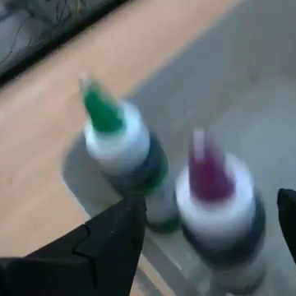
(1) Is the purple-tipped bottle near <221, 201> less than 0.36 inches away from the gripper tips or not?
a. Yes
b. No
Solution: b
